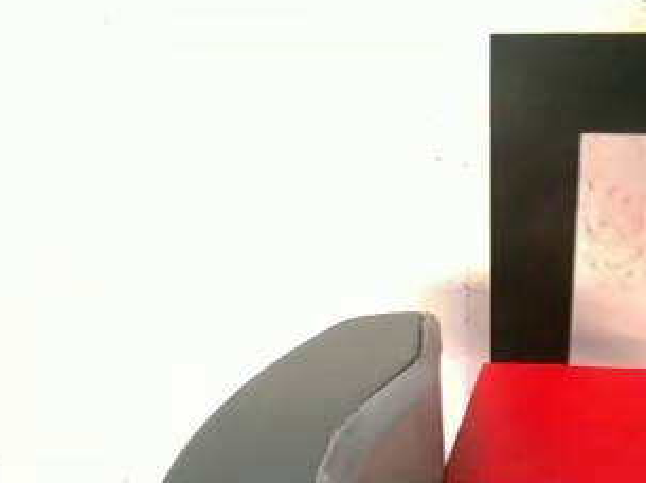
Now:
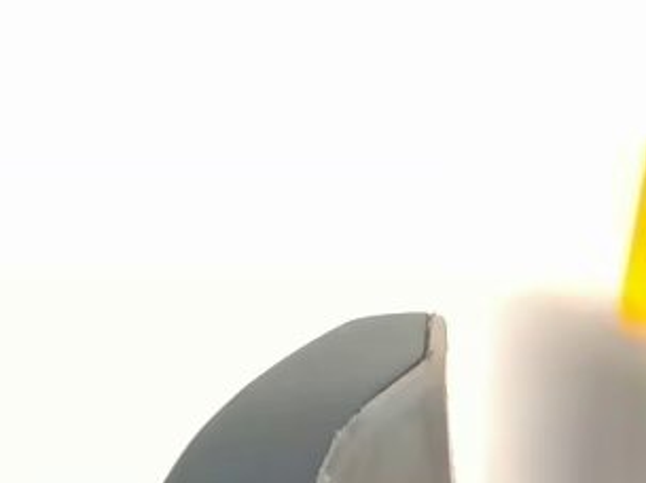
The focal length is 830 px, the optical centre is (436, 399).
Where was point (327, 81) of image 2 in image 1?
out of view
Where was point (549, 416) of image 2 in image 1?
out of view
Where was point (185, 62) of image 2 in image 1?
out of view
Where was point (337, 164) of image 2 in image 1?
out of view
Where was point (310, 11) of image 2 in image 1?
out of view
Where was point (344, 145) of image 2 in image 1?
out of view
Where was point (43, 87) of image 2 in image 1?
out of view
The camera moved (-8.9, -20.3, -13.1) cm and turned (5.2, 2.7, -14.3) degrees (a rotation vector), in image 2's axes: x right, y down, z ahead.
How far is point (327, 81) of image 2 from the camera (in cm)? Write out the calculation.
Same point in image 1: out of view, so can't triangulate
Depth by eye: about 23.0 cm
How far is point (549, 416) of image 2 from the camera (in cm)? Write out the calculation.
Same point in image 1: out of view, so can't triangulate
Depth by eye: about 25.2 cm
